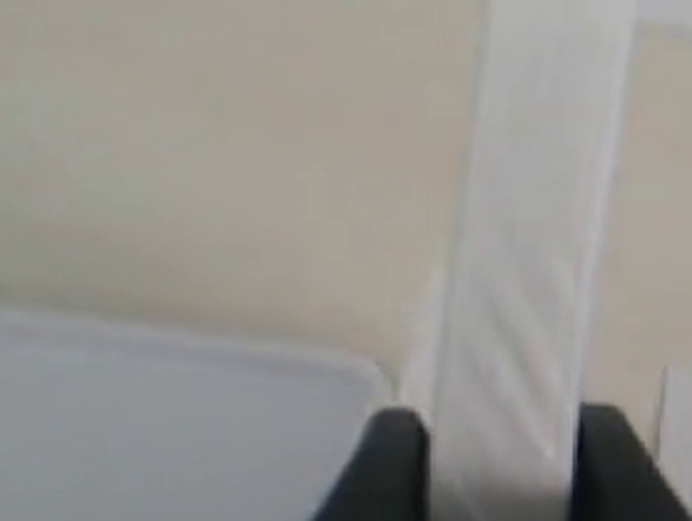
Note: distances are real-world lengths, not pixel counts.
[request] How long would a straight line from the point at (541, 425) to the point at (509, 355) be? Roughly is fine.
[reply] 6 mm
[request] How long would a straight line from the point at (626, 484) to the point at (95, 28) be?
(1) 180 mm
(2) 330 mm
(3) 604 mm
[reply] (3)
[request] How long would a straight line from the point at (571, 76) to the point at (327, 195) be?
(1) 513 mm
(2) 990 mm
(3) 138 mm
(4) 266 mm
[reply] (1)
[request] How far does the point at (327, 195) lie from the point of view of this shot?
(1) 605 mm
(2) 66 mm
(3) 289 mm
(4) 138 mm
[reply] (1)
[request] Which one is less deep in the scene, the point at (541, 425) or the point at (190, 135)?
(1) the point at (541, 425)
(2) the point at (190, 135)
[reply] (1)
[request] Please compare the point at (95, 28) and the point at (509, 355) and say which is nearer to the camera.
(1) the point at (95, 28)
(2) the point at (509, 355)
[reply] (2)
[request] How far from the camera would you say the point at (571, 76) is?
(1) 26 mm
(2) 49 mm
(3) 14 mm
(4) 93 mm
[reply] (4)
